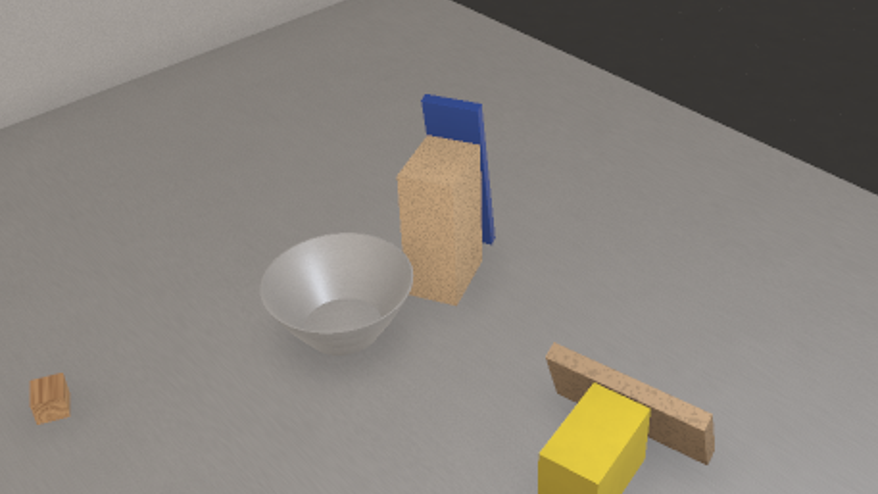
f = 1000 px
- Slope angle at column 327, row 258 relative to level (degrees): 61
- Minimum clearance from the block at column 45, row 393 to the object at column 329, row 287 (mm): 199
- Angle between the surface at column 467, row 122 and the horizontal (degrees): 80
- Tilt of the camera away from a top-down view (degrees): 51
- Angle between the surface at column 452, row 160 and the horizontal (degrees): 0
